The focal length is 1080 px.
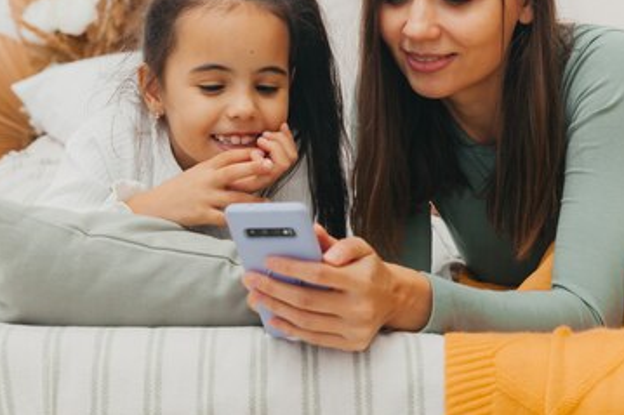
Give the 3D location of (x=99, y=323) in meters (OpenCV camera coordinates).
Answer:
(-0.21, 0.11, 1.07)

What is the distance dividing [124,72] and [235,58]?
47cm

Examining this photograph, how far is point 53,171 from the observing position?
2.18 m

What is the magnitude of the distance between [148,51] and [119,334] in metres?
0.54

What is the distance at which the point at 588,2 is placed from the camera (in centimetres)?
228

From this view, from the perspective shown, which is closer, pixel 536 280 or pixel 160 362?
pixel 160 362

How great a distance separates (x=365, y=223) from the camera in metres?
1.43

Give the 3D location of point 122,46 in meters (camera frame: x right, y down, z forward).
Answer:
(-0.43, -0.37, 2.48)

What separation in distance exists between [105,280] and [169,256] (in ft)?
0.21

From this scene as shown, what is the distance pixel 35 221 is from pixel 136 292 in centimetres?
12

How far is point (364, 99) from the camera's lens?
1405 mm

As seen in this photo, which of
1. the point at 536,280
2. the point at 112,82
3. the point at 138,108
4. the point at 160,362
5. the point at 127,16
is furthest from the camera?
the point at 127,16

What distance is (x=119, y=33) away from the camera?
247 centimetres

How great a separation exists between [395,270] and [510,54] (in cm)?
44

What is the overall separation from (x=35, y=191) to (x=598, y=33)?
1.13m

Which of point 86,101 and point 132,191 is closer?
point 132,191

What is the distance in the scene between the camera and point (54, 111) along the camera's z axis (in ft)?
7.35

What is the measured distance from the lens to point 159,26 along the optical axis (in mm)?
1434

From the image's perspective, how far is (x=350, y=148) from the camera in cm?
157

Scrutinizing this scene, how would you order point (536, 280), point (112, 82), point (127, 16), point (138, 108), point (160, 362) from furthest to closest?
point (127, 16)
point (112, 82)
point (138, 108)
point (536, 280)
point (160, 362)

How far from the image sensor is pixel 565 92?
132cm

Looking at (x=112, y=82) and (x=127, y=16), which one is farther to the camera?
(x=127, y=16)

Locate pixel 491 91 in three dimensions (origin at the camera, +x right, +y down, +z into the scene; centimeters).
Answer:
(23, -15, 137)
